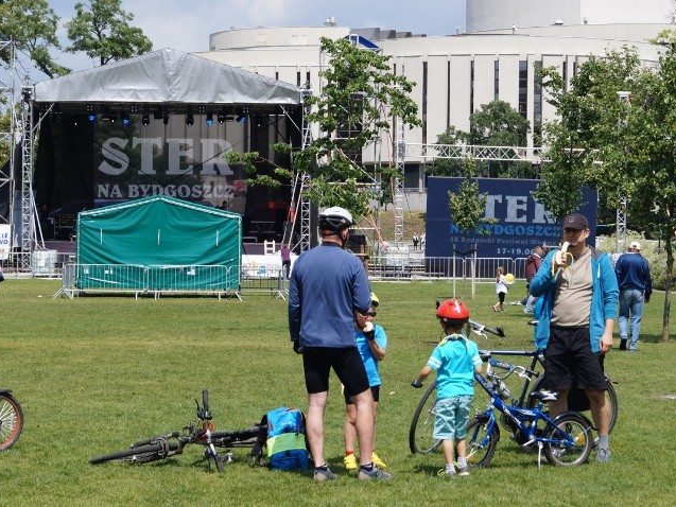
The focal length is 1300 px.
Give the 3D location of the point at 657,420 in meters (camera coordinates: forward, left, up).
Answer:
(11.93, -2.95, -1.54)

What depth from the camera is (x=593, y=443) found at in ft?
31.8

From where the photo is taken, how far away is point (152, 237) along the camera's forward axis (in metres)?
35.6

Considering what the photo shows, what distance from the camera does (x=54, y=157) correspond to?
51.3 metres

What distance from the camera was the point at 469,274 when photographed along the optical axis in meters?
50.9

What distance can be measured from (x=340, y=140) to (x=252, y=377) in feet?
55.4

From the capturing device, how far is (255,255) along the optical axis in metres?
47.7

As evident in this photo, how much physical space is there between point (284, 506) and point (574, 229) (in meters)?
3.00

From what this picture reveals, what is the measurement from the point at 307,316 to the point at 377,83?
23168 millimetres

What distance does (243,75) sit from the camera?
1875 inches

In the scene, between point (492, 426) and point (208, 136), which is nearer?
point (492, 426)

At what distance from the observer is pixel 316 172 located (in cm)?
3227

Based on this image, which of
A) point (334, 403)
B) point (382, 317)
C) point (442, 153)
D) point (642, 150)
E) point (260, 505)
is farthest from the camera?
point (442, 153)

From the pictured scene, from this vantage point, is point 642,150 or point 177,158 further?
point 177,158

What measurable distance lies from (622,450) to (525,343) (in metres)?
10.8

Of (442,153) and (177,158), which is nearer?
(177,158)

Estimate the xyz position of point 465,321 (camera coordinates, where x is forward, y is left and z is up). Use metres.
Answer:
(9.14, -0.90, -0.48)

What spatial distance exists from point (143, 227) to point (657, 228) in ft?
55.3

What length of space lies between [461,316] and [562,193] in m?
27.5

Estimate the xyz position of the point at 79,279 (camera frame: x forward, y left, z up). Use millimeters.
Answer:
(35279, 6994, -703)

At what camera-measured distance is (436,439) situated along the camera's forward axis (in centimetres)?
963

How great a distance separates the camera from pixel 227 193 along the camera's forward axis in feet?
169

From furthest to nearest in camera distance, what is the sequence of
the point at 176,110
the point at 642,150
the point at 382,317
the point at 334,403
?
1. the point at 176,110
2. the point at 382,317
3. the point at 642,150
4. the point at 334,403
